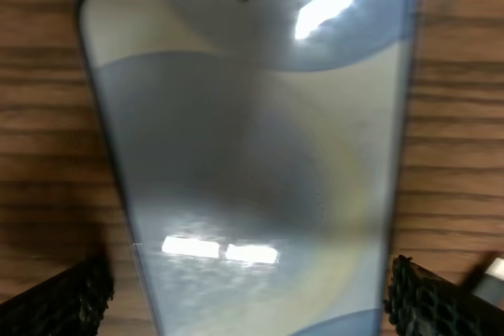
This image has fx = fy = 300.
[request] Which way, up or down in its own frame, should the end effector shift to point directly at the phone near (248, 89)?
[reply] It's up.
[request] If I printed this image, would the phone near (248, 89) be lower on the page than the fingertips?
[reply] No.
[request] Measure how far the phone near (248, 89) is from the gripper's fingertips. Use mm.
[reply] About 57 mm from the phone near (248, 89).
